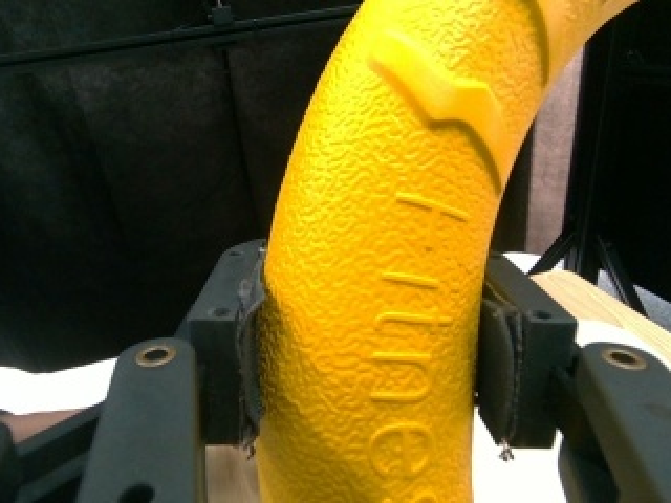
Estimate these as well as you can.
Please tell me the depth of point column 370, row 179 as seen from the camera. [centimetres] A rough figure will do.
7 centimetres
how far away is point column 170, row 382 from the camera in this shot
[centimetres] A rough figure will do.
6 centimetres
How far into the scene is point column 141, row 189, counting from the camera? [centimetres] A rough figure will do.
120 centimetres
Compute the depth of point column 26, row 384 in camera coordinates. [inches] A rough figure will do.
55 inches
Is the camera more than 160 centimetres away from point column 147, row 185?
No
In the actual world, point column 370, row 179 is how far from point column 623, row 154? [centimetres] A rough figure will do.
149 centimetres
